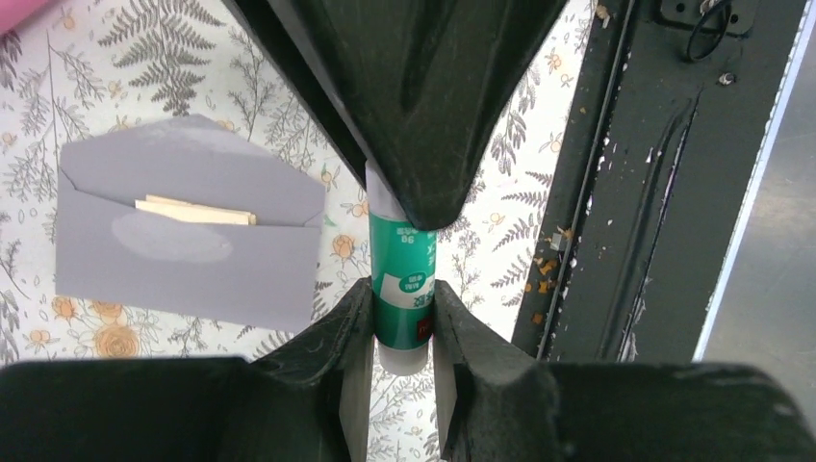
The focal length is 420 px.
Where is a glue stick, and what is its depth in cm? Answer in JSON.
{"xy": [403, 245], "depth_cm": 11.1}
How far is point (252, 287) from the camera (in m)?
0.348
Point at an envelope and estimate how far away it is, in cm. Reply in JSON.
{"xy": [228, 273], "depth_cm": 34.7}
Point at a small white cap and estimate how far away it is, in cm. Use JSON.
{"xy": [403, 363], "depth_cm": 13.1}
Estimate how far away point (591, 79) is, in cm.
32.4
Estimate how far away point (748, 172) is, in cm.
32.3
